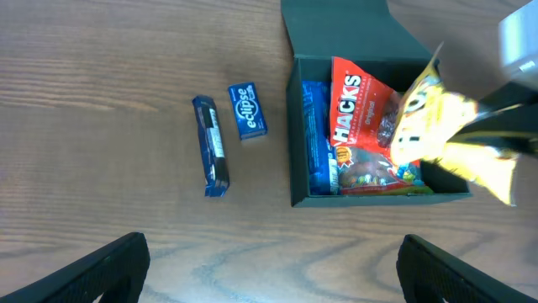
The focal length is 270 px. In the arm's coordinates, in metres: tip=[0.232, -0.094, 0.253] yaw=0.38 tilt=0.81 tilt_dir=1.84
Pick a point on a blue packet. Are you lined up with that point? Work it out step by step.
Blue packet: pixel (212, 150)
Going straight down, the gripper lands at: (243, 249)
Gap right in the picture ≈ -0.046 m
Gap up in the picture ≈ 0.119 m
Picture right, in the arm's axes = (cos(yaw), sin(yaw)) = (cos(0.38), sin(0.38)) = (0.929, 0.371)
Picture up, in the arm's axes = (-sin(yaw), cos(yaw)) = (-0.371, 0.929)
Move = gap right × picture right + gap up × picture up = -0.046 × (0.929, 0.371) + 0.119 × (-0.371, 0.929) = (-0.087, 0.093) m
New position = tip + move = (0.232, -0.094) + (-0.087, 0.093) = (0.145, -0.001) m
Length of the move = √((-0.087)² + 0.093²) = 0.127 m
Lined up (within 0.02 m)? 0.127 ≥ 0.02, so no
